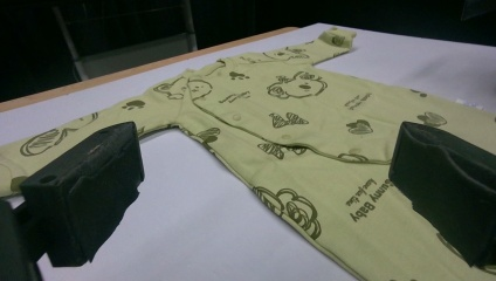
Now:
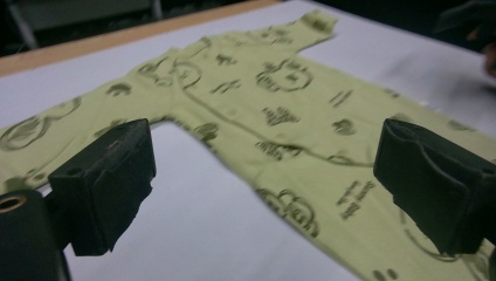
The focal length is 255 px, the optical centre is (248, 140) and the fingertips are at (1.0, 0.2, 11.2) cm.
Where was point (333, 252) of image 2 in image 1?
[337, 256]
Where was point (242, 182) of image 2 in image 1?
[239, 180]
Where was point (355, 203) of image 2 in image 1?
[369, 202]
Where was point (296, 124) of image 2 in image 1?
[304, 126]
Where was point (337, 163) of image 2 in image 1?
[349, 161]
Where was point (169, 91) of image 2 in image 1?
[178, 104]
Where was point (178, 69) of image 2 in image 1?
[190, 85]
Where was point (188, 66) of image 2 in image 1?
[201, 82]
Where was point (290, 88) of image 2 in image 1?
[302, 95]
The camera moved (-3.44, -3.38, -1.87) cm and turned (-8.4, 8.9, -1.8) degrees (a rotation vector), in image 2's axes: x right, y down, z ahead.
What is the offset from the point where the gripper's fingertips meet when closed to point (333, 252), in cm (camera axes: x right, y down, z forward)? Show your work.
Same point in image 1: (337, 256)
Lens distortion: small
Corrected for the turn = (337, 256) rotated by (8.4, -8.9, 1.8) degrees = (288, 212)
Disparity in x = 288 - 333 = -45 px
Pixels from centre = 288 - 248 = 40 px
Depth = (focal length × move right - pixels from centre × move ahead) / disparity = (255 × (-3.44) - 40 × (-1.87)) / (-45) = (-877.2 - (-74.8)) / (-45) = -802.4 / (-45) = 17.8 cm
Right of the camera = (x - centre x) × depth / focal length = (333 - 248) × 17.8 / 255 = 5.9 cm
Down from the camera = (y - centre y) × depth / focal length = (252 - 140) × 17.8 / 255 = 7.8 cm
Offset = (right, down, depth) - fingertips = (5.9, 7.8, 17.8) - (1.0, 0.2, 11.2) = (4.9, 7.6, 6.6) cm
Between the fingers? no
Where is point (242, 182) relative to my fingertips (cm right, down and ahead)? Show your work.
Same point in image 1: (239, 180)
Lens distortion: small
Corrected for the turn = (239, 180) rotated by (8.4, -8.9, 1.8) degrees = (198, 142)
Disparity in x = 198 - 242 = -44 px
Pixels from centre = 198 - 248 = -50 px
Depth = (focal length × move right - pixels from centre × move ahead) / disparity = (255 × (-3.44) - (-50) × (-1.87)) / (-44) = (-877.2 - 93.5) / (-44) = -970.7 / (-44) = 22.1 cm
Right of the camera = (x - centre x) × depth / focal length = (242 - 248) × 22.1 / 255 = -0.5 cm
Down from the camera = (y - centre y) × depth / focal length = (182 - 140) × 22.1 / 255 = 3.6 cm
Offset = (right, down, depth) - fingertips = (-0.5, 3.6, 22.1) - (1.0, 0.2, 11.2) = (-1.5, 3.4, 10.9) cm
Between the fingers? no
